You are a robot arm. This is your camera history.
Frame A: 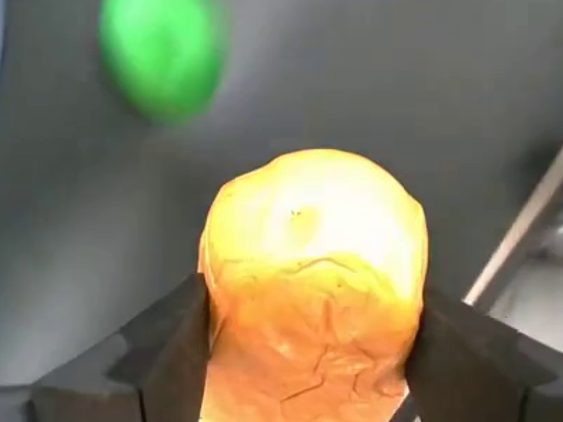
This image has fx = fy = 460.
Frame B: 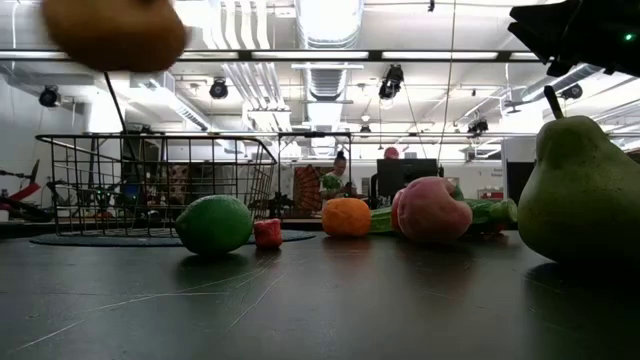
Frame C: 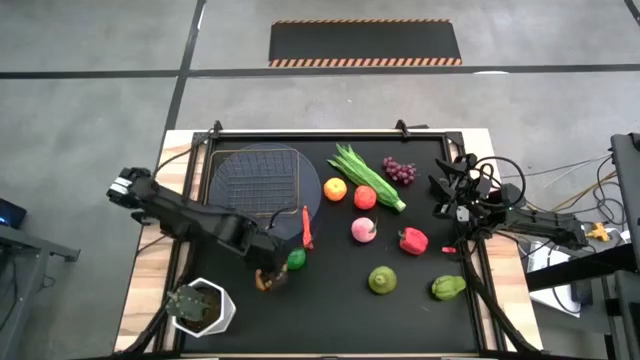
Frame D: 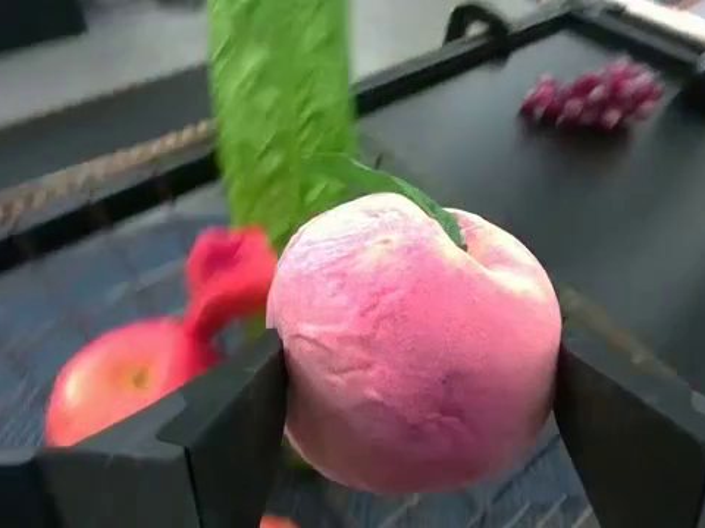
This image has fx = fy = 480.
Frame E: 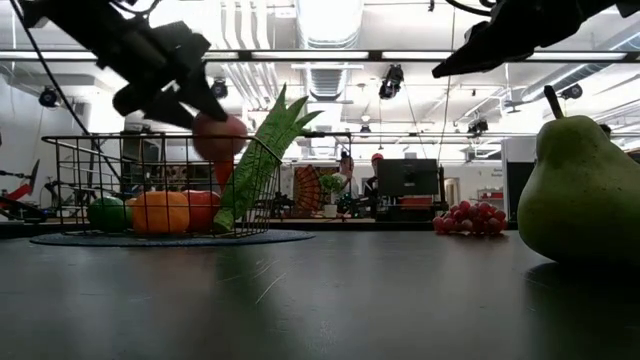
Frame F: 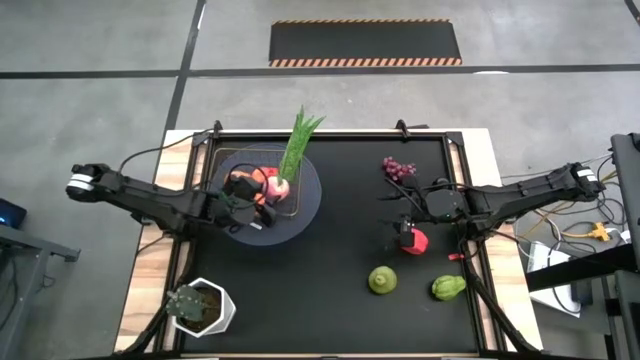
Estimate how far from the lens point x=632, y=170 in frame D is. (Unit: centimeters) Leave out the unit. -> 41.3
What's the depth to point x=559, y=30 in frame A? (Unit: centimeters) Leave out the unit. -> 32.5
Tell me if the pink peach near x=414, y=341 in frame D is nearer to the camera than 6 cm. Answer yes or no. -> No
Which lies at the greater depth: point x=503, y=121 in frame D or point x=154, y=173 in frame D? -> point x=503, y=121 in frame D
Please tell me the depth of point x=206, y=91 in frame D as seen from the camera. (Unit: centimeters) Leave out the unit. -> 197.9
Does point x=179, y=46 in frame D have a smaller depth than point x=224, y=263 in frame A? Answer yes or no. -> No
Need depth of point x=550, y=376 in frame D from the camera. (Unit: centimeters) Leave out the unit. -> 9.3
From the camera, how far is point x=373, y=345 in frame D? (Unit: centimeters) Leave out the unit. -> 8.6
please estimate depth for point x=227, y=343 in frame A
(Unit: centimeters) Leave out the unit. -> 9.1
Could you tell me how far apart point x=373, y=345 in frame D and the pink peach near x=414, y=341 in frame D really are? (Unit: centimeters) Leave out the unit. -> 0.7
